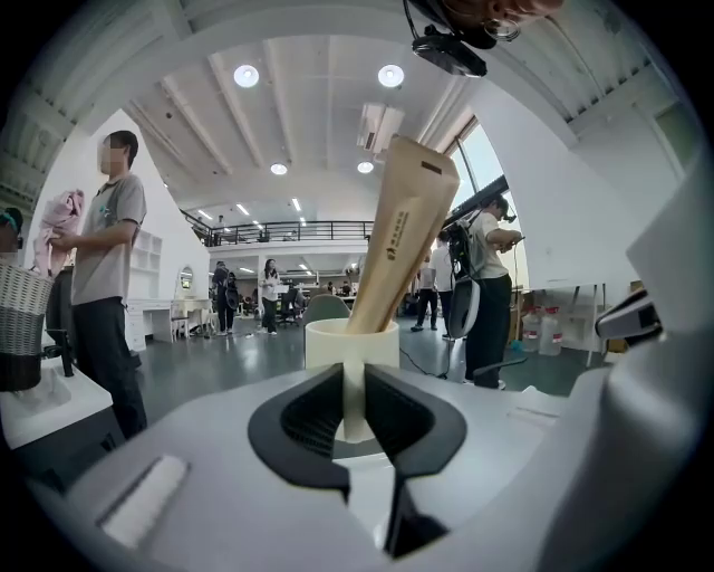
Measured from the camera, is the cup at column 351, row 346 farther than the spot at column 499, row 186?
no
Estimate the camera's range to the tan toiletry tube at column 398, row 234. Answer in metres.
Approximately 0.09 metres.
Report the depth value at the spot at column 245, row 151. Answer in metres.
4.71 metres or so.
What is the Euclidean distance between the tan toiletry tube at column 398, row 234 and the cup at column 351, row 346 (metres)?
Somewhere around 0.08 metres.
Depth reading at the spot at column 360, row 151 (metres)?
The camera is 5.30 metres from the spot at column 360, row 151.
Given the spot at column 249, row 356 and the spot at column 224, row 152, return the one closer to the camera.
Looks like the spot at column 249, row 356.
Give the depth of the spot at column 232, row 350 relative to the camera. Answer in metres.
The camera is 2.14 metres from the spot at column 232, row 350.
